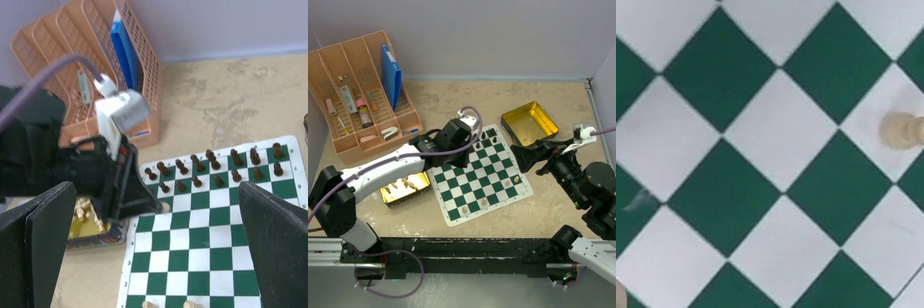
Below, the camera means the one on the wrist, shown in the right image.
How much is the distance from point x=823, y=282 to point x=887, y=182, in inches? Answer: About 2 in.
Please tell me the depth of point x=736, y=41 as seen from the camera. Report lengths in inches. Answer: About 11 in.
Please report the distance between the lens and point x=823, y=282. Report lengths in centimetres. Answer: About 30 cm.
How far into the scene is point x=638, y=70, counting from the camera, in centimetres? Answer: About 26 cm.
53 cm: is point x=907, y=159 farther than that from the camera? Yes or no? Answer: No.
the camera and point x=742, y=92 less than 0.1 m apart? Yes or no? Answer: No.
